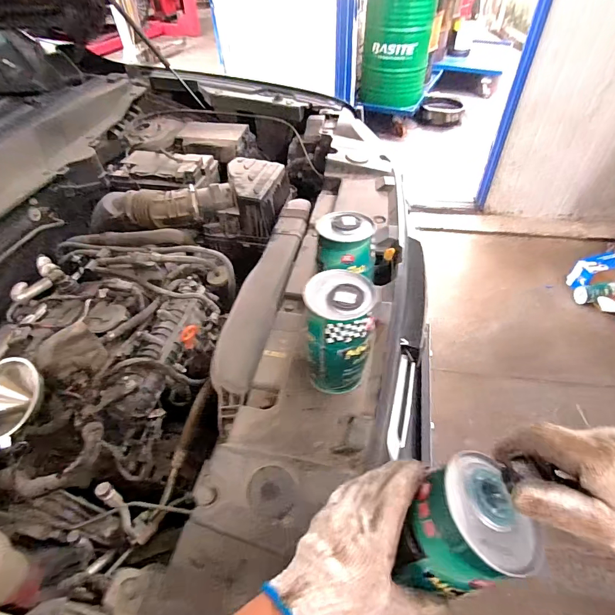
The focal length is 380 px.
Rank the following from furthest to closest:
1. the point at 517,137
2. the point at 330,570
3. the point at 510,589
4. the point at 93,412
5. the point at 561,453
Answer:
the point at 517,137
the point at 510,589
the point at 93,412
the point at 330,570
the point at 561,453

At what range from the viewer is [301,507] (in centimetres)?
46.6

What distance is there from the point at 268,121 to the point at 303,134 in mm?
127

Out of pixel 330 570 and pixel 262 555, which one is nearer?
pixel 330 570

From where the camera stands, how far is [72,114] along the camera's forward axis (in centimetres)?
102.6

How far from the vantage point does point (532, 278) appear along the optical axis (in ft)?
6.90

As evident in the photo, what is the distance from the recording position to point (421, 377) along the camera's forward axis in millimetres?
991

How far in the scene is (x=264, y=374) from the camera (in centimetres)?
63.8

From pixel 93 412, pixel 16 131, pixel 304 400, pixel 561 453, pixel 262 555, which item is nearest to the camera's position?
pixel 561 453

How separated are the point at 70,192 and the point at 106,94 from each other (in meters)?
0.35

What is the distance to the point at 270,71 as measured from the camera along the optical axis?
2.22 metres

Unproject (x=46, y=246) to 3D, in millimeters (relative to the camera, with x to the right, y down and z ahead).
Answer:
(-677, -158, 998)

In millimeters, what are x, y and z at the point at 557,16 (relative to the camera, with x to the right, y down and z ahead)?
(1163, -1351, 1787)

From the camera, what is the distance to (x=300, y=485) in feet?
1.58

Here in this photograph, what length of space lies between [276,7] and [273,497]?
243.6cm

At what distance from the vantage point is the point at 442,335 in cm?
178.4

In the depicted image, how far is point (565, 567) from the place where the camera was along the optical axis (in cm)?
117.0

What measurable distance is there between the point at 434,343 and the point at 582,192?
1.40 metres

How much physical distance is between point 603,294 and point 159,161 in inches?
82.08

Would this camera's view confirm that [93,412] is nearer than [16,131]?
Yes

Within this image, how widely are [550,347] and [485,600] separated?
111.5 cm

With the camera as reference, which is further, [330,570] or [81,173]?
[81,173]

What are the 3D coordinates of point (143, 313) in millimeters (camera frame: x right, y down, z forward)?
(-334, 13, 782)
